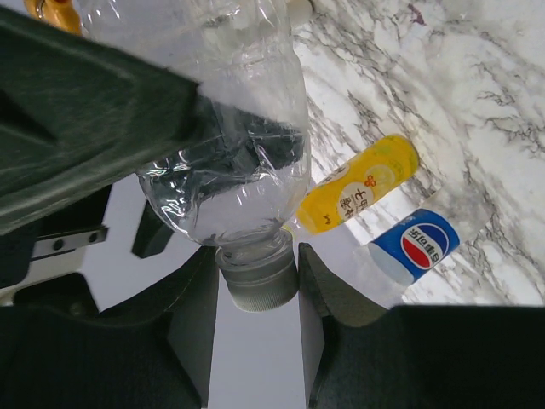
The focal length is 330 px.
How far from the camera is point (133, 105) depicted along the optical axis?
0.064m

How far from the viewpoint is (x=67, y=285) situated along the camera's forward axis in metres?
0.185

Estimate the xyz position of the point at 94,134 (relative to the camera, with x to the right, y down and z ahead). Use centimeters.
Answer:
(-3.7, -1.5, 6.8)

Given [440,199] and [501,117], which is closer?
[501,117]

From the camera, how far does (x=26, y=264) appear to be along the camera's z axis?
13.9 cm

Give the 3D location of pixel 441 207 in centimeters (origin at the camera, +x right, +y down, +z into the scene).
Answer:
(19.9, -0.1, 39.9)

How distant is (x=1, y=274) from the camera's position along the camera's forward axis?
13.2 centimetres

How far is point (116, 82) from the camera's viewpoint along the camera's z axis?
0.212 feet

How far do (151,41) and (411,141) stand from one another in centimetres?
41.2

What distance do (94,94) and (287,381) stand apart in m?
0.753

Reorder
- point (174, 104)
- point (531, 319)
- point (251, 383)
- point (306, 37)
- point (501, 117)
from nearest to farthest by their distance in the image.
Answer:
point (531, 319) < point (174, 104) < point (501, 117) < point (306, 37) < point (251, 383)

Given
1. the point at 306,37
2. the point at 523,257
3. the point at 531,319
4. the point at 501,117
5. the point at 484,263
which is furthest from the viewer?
the point at 306,37

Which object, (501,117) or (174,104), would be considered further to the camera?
(501,117)

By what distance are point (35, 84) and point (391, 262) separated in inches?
13.54

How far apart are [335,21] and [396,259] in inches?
12.52

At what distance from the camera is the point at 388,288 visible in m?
0.347

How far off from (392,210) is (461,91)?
0.275m

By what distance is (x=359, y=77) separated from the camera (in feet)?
1.515

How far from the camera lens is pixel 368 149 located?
0.455m

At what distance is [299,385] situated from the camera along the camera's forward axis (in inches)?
27.82

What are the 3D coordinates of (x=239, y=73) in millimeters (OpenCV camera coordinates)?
(-11, -40, 99)

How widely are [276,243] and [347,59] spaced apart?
41.8cm
